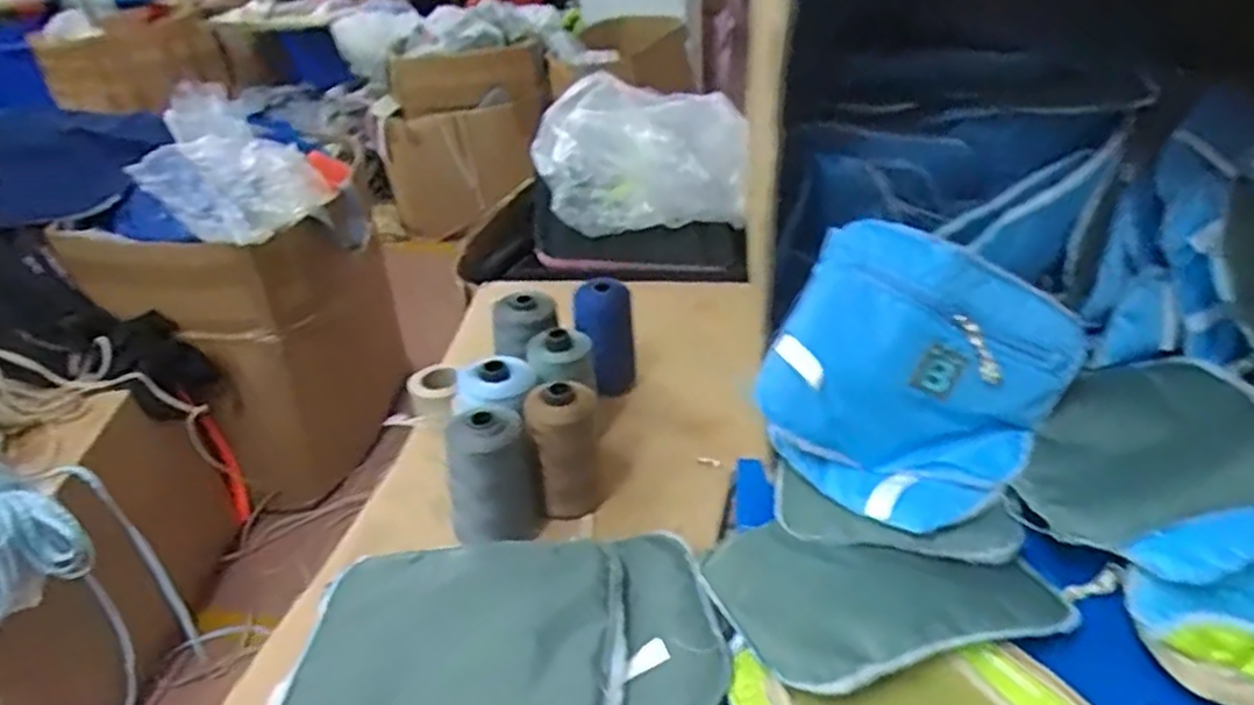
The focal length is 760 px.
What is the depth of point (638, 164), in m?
1.119
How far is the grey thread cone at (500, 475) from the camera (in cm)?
63.8
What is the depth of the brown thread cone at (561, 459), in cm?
65.0
